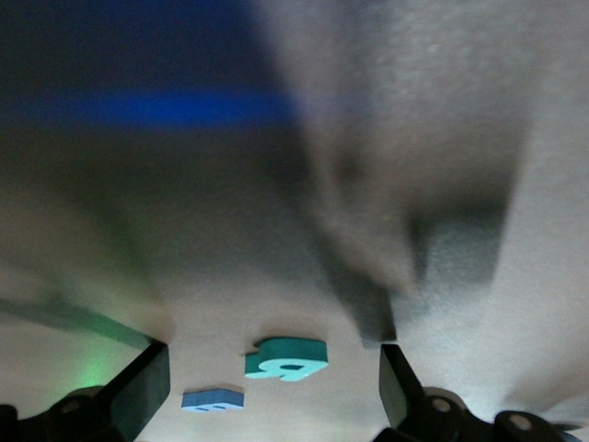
depth from camera for the teal letter at column 286, row 358
Use cm. Use a full sentence. The teal letter at column 286, row 358 is at a depth of 13.1 centimeters.
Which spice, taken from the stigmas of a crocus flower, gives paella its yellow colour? Saffron
What distance separates pixel column 500, row 318 from the camera? Use cm. Use a full sentence. From the lens, pixel column 500, row 318 is about 12.2 centimeters away.
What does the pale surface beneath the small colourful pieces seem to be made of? Fabric or cloth
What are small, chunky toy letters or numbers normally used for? They are used to help children learn letters, numbers and spelling through play.
Is pixel column 185, row 334 nearer to the camera than pixel column 277, row 258, or the other way round? Use a full sentence. The nearer to the camera, of pixel column 277, row 258 and pixel column 185, row 334, is pixel column 277, row 258.
Where along the depth axis is pixel column 326, row 329, counting from the camera? Use cm. Use a full sentence. The camera sees pixel column 326, row 329 at a depth of 12.8 centimeters.
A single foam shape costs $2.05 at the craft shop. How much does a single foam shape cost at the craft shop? $2.05
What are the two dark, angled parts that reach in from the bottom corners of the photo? Gripper fingers
